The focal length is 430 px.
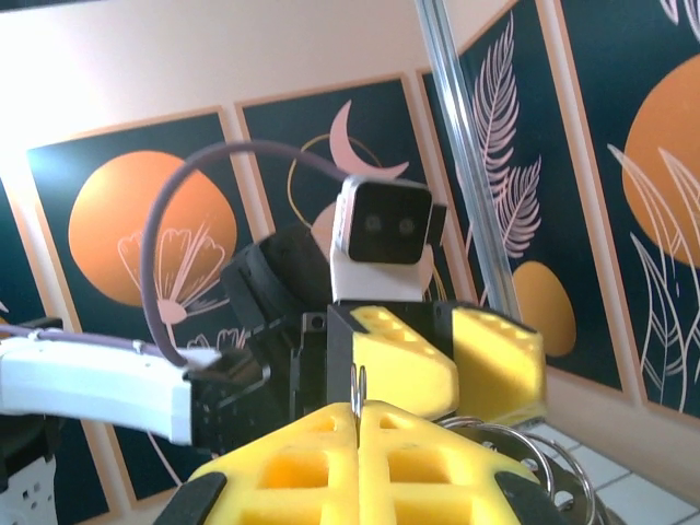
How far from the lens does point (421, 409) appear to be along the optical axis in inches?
5.39

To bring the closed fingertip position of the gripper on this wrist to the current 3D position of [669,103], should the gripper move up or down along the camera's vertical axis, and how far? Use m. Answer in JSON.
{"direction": "up", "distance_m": 0.214}

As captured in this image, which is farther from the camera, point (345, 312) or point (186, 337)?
point (186, 337)

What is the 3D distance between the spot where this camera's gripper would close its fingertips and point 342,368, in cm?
7.0

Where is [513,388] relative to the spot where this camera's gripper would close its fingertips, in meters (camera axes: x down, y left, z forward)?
(0.011, -0.059, 0.067)

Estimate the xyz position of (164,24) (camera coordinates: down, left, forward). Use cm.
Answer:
(-40.5, 30.9, 71.5)

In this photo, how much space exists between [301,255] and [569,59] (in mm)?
521

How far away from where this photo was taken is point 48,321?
60.8 cm

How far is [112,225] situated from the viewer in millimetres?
707

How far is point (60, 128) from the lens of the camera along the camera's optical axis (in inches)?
26.90

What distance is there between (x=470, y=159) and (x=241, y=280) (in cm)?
66.5

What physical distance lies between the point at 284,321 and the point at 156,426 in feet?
0.413

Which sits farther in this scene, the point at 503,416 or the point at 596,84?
the point at 596,84

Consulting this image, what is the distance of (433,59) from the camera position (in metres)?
0.828

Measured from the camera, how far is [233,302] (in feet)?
0.967

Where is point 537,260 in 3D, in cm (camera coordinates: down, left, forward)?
(-1.1, -33.1, 75.9)

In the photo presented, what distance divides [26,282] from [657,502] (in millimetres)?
974

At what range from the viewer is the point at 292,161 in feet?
2.553

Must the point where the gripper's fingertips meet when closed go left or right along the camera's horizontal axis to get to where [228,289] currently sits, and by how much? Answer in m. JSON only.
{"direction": "left", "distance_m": 0.085}

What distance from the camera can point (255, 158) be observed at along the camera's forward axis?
2.501 ft

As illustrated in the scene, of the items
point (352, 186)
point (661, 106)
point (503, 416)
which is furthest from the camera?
point (661, 106)

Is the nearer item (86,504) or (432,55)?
(86,504)

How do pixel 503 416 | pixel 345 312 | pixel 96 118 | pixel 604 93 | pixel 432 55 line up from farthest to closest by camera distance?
pixel 432 55
pixel 96 118
pixel 604 93
pixel 345 312
pixel 503 416

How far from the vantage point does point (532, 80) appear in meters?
0.653

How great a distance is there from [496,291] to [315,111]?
1.613ft

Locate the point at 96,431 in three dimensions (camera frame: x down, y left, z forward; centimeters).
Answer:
(27.2, 41.9, 70.8)

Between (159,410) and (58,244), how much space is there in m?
0.531
